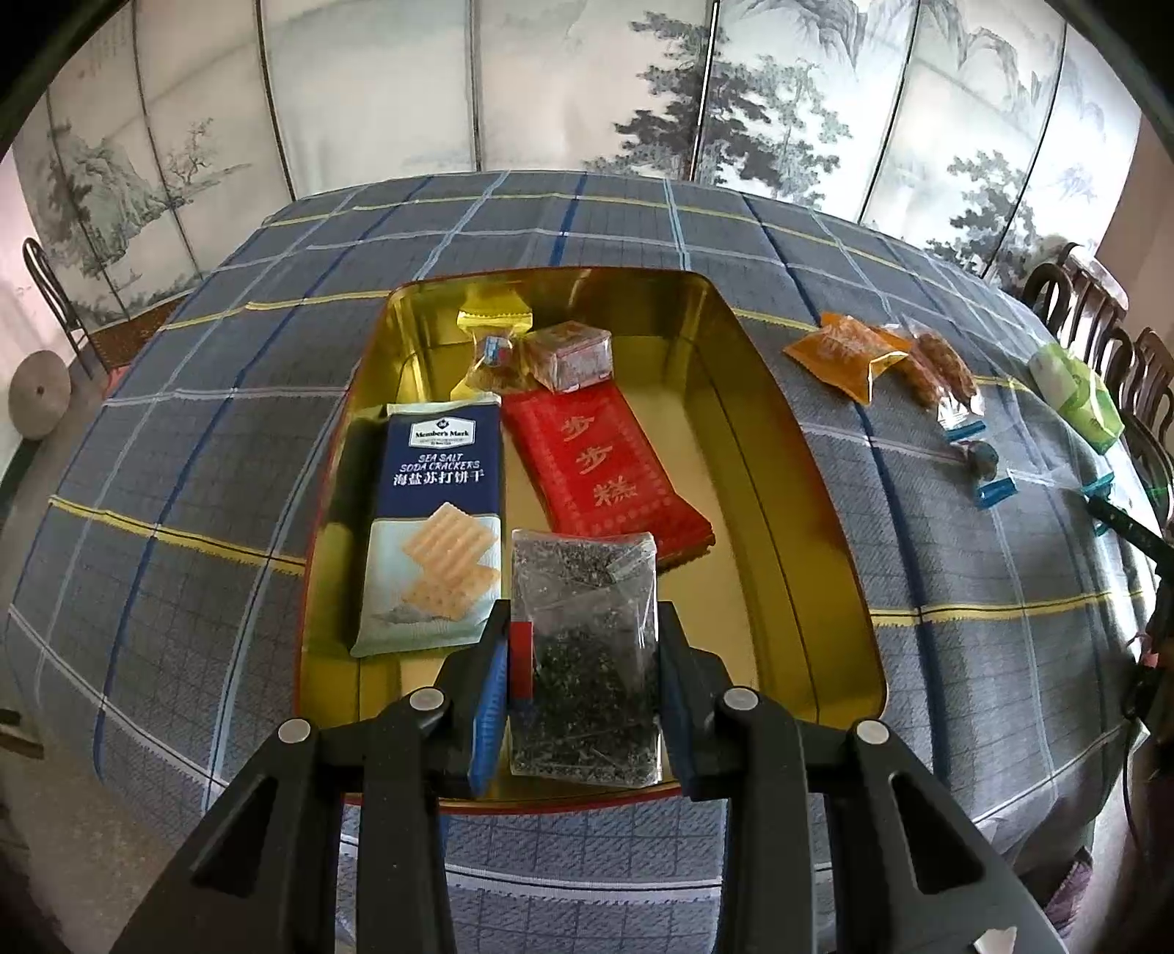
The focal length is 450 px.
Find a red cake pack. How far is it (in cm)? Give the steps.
Position in the image: (596, 472)
Edges: (547, 513), (650, 444)
Size in the image = sqrt((650 - 547)**2 + (513 - 444)**2) = 124 px
Physical size ~ 5.4 cm
Distance from the camera = focal length * physical size / size in the image = 450 * 5.4 / 124 = 19.6 cm
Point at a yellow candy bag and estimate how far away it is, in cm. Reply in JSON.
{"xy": [845, 352], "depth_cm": 24.1}
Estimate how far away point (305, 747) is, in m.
0.06
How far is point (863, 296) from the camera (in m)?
0.33
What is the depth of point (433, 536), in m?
0.16
